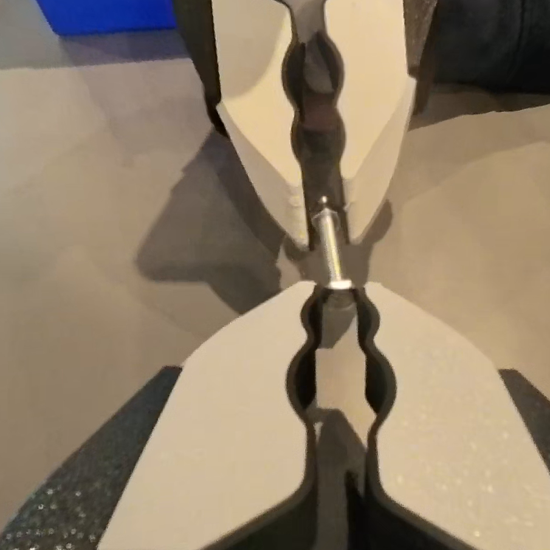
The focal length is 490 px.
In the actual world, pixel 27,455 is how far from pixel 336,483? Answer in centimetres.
10.3
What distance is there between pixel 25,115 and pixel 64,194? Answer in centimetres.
7.5
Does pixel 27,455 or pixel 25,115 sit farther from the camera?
pixel 25,115
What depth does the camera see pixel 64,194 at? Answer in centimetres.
25.3
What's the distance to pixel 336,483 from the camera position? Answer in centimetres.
14.9
